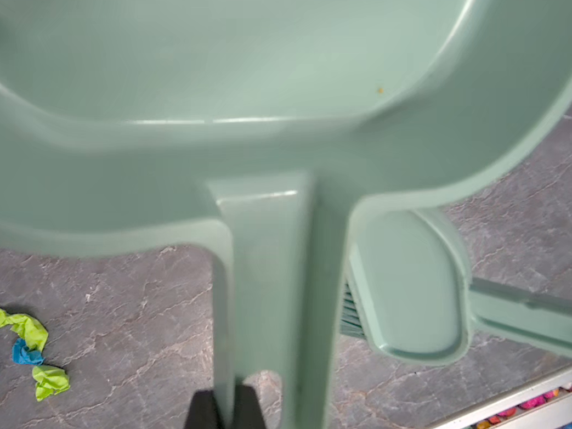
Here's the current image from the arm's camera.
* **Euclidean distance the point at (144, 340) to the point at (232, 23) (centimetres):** 26.1
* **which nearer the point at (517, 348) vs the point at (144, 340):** point at (144, 340)
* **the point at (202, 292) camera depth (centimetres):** 28.4
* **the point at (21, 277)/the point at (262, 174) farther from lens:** point at (21, 277)
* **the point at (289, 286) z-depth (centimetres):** 8.9
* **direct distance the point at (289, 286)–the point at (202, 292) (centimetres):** 21.0
